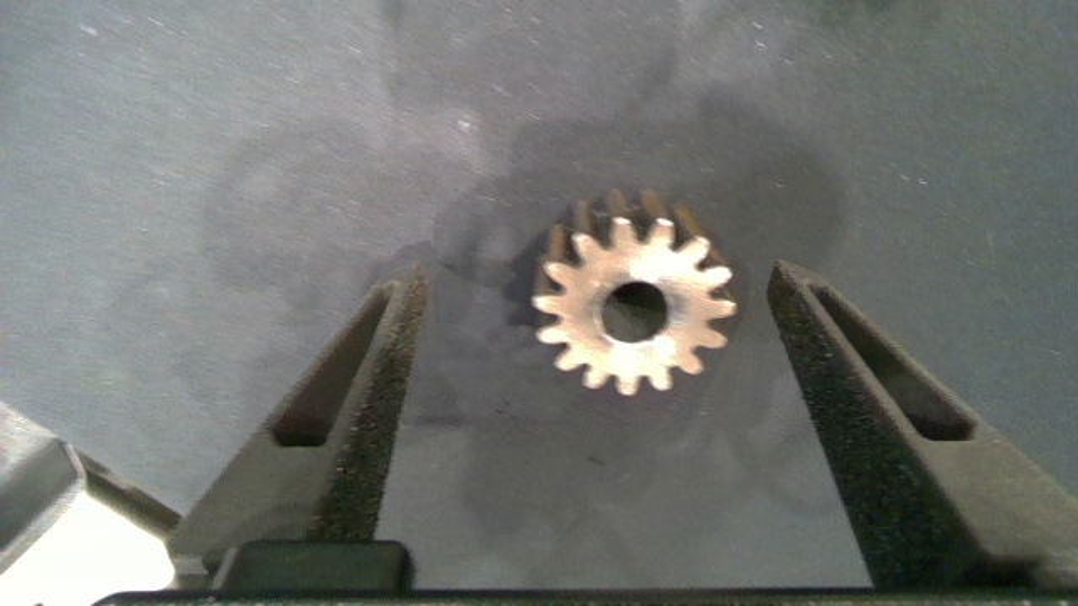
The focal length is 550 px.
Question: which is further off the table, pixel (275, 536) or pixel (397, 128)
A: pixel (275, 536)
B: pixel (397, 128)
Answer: A

